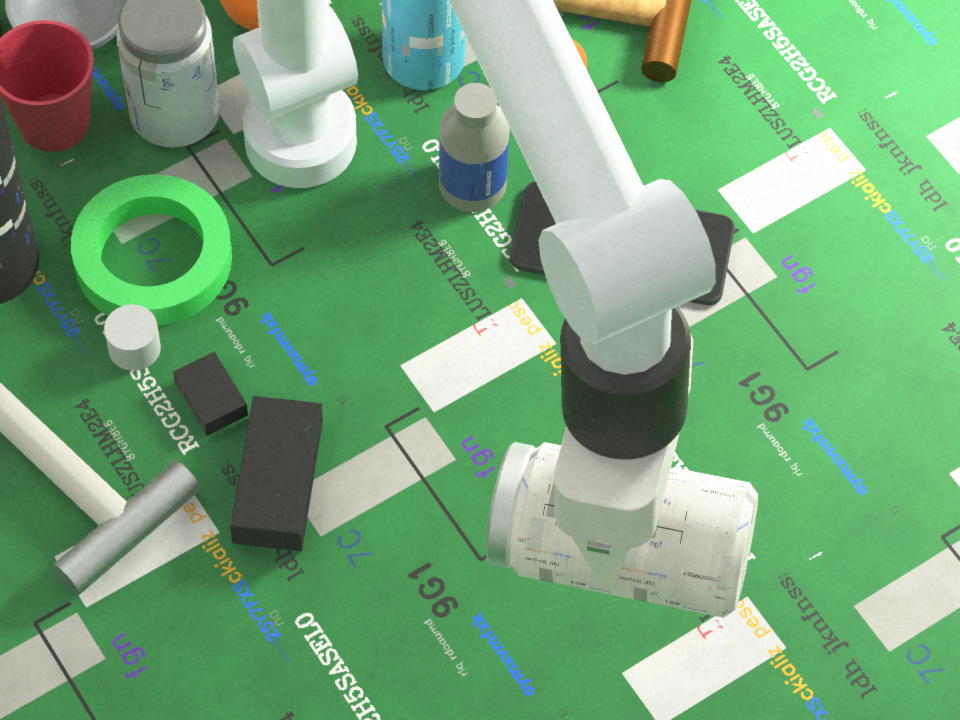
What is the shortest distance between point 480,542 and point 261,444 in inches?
6.47

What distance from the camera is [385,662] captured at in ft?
5.686

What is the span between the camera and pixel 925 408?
1836 millimetres

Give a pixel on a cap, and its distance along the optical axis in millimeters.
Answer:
(132, 337), 1815 millimeters

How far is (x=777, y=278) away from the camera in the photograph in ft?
6.185

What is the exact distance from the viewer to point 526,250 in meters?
1.882

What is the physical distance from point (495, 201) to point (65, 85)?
0.334 metres

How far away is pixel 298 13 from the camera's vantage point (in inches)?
68.78

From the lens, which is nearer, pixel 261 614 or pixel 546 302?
pixel 261 614

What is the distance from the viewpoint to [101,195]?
187.8 centimetres

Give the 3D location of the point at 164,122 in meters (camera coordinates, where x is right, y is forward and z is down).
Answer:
(-0.230, 1.894, -0.173)

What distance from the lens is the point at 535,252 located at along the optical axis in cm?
188.2

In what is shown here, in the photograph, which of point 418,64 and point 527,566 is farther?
point 418,64

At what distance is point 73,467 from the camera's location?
177.0 cm

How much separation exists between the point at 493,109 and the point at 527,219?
106 mm

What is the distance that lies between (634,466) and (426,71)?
58.9 centimetres

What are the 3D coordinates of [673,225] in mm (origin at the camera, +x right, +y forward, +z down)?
(97, 1298, -67)
